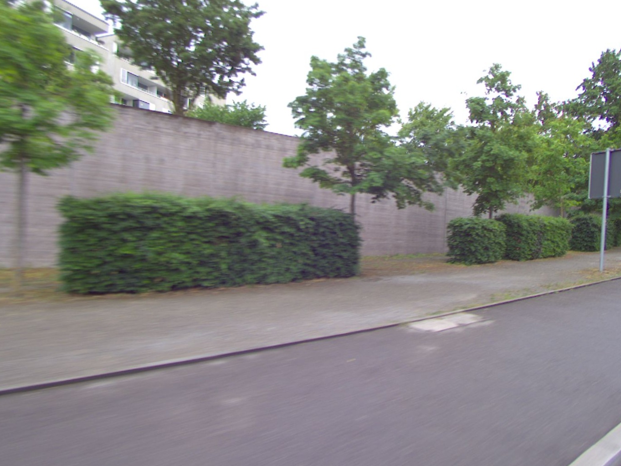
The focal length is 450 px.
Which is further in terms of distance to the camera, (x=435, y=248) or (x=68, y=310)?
(x=435, y=248)

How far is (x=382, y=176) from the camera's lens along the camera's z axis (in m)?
10.9

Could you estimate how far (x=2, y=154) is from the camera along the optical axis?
26.5 ft

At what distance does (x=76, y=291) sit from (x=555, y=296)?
9.41 metres

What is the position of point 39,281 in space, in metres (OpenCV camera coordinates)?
(-5.67, 0.98, 9.61)

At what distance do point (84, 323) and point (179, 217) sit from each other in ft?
10.3

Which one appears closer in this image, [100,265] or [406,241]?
[100,265]

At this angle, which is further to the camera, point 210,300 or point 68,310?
point 210,300

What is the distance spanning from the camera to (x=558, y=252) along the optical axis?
20856 mm

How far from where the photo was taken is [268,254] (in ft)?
33.2

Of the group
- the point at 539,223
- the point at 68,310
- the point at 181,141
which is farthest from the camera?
the point at 539,223

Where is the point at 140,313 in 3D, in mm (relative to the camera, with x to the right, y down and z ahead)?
(-2511, 1150, 6715)

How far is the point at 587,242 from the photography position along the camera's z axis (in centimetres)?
2486

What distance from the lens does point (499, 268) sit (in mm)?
14977

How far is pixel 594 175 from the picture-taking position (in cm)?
1613

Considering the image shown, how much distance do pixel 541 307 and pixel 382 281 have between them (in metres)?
3.82

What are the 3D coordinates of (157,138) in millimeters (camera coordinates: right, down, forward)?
(-4639, -2738, 13887)

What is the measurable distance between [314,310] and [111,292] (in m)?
3.72

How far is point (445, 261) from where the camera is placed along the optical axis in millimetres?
16798

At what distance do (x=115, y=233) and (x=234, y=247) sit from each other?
2.39 meters

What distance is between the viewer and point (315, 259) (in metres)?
11.1

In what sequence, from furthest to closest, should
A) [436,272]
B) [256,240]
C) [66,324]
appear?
1. [436,272]
2. [256,240]
3. [66,324]

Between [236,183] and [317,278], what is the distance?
18.1ft
